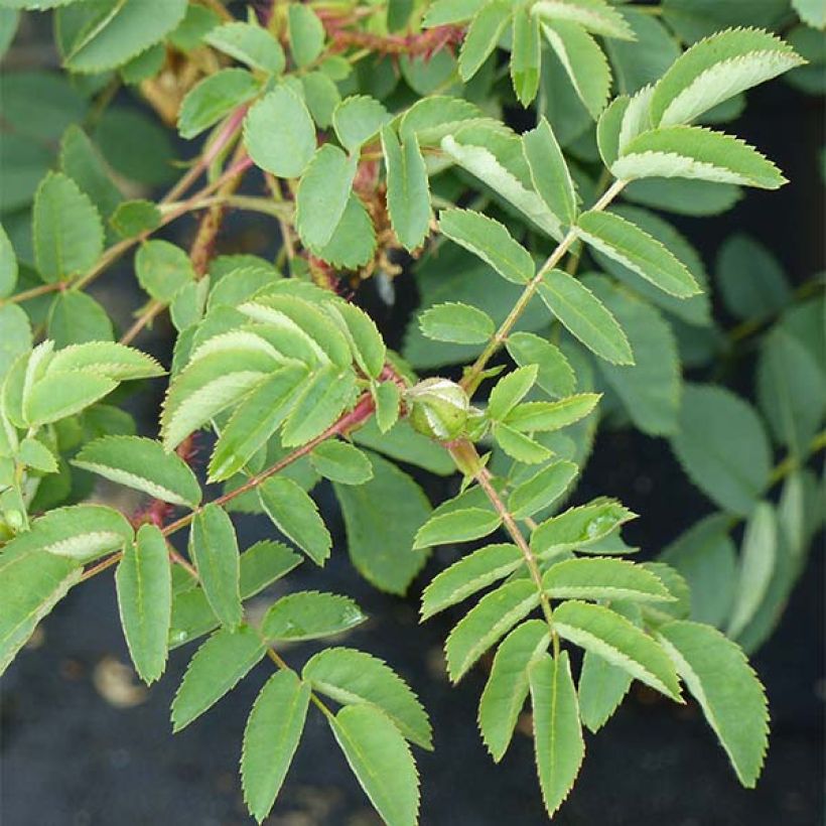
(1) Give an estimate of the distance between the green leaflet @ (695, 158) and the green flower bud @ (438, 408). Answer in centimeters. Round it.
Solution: That's roughly 5 cm.
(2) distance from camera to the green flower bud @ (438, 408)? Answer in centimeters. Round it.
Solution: About 27 cm from the camera.
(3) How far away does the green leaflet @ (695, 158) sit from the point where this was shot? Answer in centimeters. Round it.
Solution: 26 cm, roughly.
